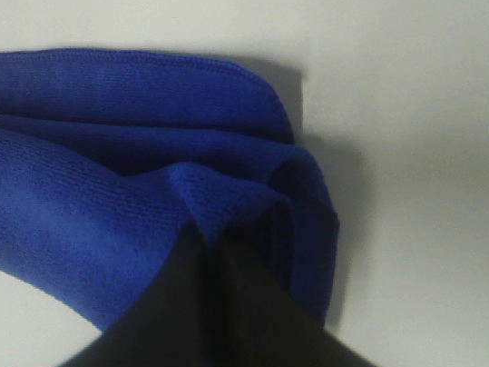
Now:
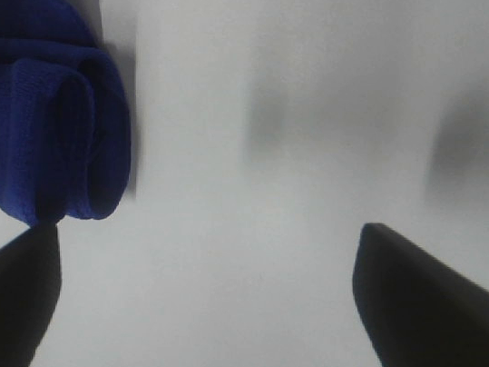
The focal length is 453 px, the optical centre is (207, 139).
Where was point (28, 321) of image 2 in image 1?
on the gripper
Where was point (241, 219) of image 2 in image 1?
hidden
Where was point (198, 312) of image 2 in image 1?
out of view
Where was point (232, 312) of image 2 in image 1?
out of view
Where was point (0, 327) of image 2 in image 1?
on the gripper
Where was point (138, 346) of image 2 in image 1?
out of view
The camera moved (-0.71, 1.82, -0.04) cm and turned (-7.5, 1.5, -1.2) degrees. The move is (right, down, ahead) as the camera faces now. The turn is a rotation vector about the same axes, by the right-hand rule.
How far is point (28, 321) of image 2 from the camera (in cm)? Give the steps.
Same point in image 1: it moves with the camera, so can't triangulate
Depth: about 10.0 cm
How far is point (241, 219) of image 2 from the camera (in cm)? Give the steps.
Same point in image 1: hidden, so can't triangulate
Depth: about 18.9 cm
